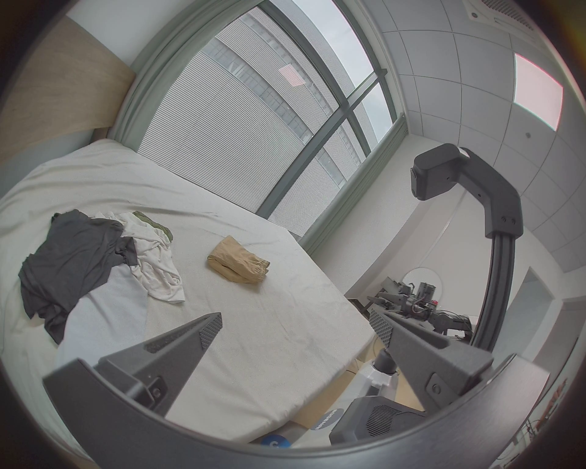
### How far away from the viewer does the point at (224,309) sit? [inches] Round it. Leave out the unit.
17

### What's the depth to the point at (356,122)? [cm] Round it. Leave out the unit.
167

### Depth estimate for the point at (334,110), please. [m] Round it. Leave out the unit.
1.52

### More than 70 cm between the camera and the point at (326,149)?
Yes.

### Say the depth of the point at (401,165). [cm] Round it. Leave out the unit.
200

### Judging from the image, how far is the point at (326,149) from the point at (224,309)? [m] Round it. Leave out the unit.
1.85

